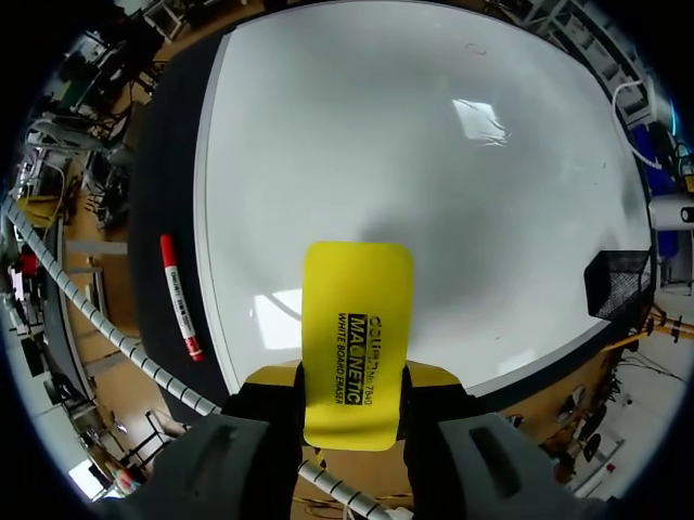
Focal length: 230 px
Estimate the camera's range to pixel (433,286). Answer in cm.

18.5 cm.

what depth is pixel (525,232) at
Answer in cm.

18.0 cm.

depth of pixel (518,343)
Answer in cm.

18.3 cm.

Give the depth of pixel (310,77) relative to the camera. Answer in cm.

18.3 cm.

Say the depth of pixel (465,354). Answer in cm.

18.6 cm.

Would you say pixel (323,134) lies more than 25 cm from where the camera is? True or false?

False.

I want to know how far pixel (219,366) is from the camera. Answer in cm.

19.9 cm.

